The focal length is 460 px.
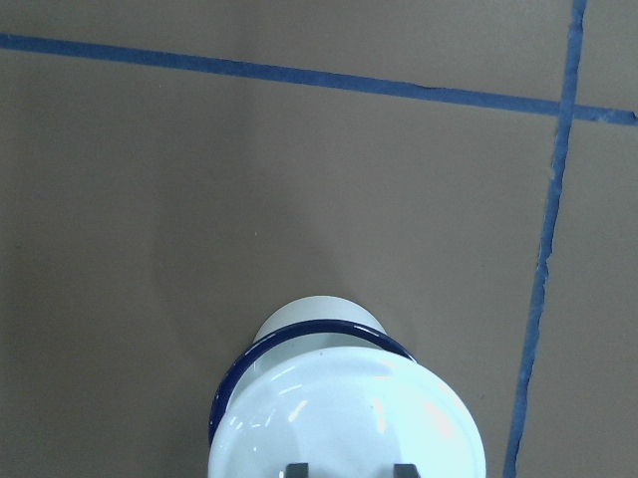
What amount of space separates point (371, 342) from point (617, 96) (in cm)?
24.0

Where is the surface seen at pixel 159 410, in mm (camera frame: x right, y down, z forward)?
(-109, 116, 314)

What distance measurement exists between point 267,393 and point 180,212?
0.17m

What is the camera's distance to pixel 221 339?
1.026 ft

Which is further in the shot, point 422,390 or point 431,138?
point 431,138

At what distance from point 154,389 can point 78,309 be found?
74 mm

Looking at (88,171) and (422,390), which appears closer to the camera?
(422,390)

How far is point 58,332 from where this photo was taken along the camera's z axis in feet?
1.01

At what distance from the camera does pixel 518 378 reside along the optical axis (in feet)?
1.05

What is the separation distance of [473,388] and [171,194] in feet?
0.80

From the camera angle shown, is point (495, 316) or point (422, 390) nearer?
point (422, 390)

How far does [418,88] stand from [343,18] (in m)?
0.07

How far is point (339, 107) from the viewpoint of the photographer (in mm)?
303

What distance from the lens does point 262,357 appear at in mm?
214

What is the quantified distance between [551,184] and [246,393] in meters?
0.25

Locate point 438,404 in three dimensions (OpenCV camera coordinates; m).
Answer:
(0.045, 0.062, 0.174)

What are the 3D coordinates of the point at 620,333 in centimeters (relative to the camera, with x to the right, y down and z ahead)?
(20.8, 6.4, 31.9)

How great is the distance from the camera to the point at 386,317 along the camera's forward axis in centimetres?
31.5

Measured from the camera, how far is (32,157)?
0.30 metres

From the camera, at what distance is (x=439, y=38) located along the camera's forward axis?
0.988ft

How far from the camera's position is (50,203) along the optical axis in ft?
1.00
